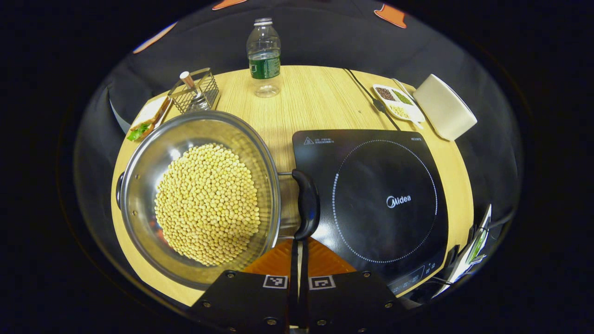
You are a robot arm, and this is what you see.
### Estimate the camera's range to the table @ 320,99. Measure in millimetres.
289 millimetres

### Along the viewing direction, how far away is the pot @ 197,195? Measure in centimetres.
17.2 centimetres

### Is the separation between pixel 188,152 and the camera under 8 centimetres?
No

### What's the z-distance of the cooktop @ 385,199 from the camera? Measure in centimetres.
15.9 centimetres

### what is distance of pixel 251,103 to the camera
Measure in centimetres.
28.0 centimetres

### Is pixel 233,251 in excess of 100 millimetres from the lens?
Yes

